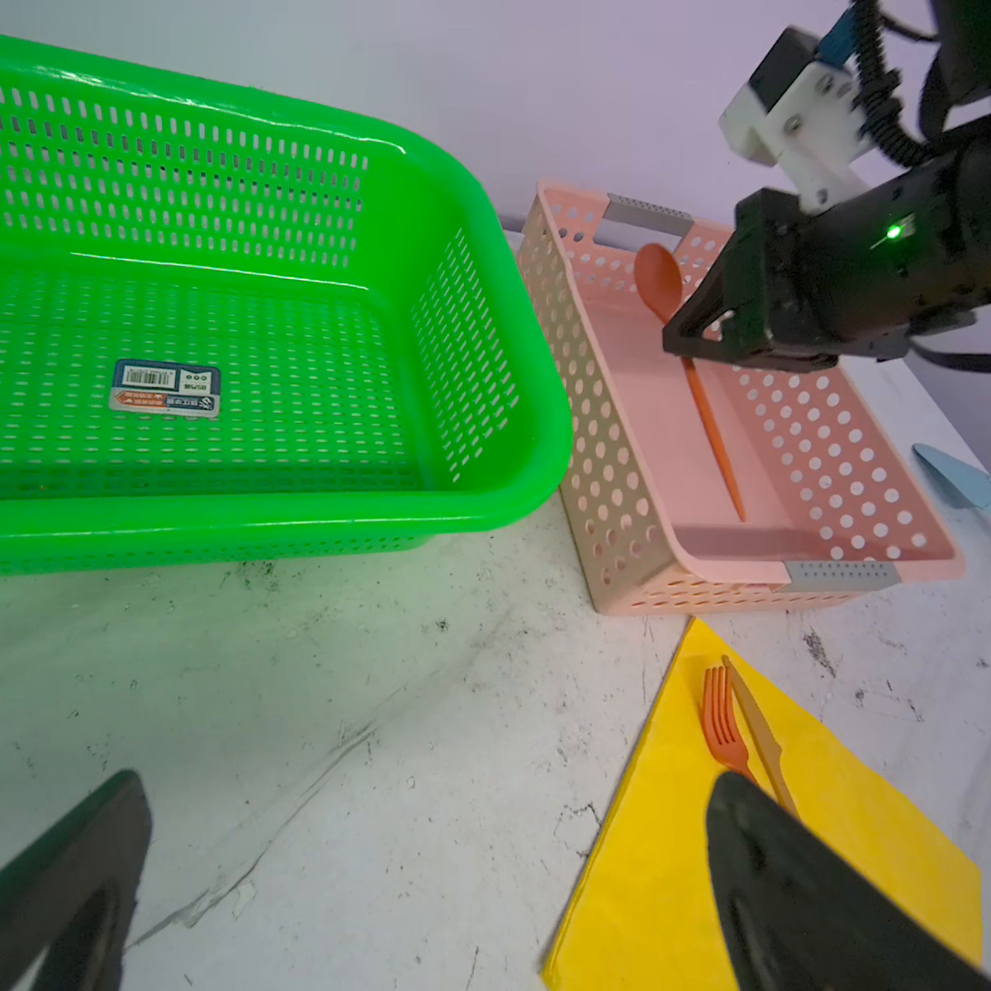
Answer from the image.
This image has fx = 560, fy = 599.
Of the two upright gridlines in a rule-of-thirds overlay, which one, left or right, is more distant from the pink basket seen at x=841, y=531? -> Left
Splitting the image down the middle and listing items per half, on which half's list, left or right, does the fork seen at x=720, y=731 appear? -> Right
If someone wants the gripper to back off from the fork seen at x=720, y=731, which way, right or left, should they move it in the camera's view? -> Left
